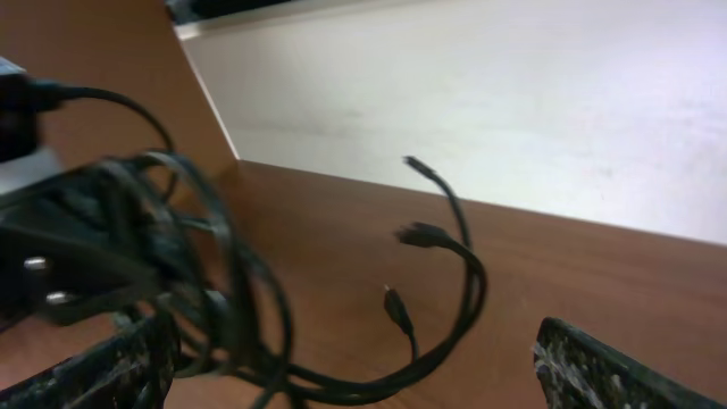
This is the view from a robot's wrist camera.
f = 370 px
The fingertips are 37 cm off the table.
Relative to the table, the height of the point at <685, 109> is 20 cm.
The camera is 45 cm above the table.
